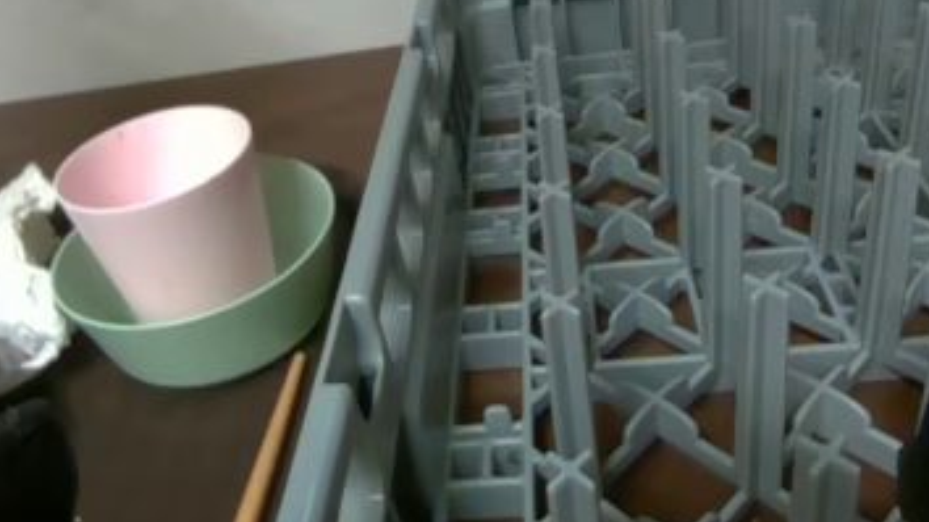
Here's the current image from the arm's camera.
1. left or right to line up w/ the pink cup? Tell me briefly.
Hmm, left.
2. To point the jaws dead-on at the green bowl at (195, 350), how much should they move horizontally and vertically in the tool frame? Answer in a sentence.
It's 4.1 inches left and 4.9 inches down in the gripper's frame.
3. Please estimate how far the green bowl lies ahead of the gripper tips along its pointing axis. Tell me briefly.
Looks like 7.3 inches.
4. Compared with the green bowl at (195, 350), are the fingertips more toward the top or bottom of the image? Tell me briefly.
The fingertips are closer to the bottom edge than the green bowl at (195, 350).
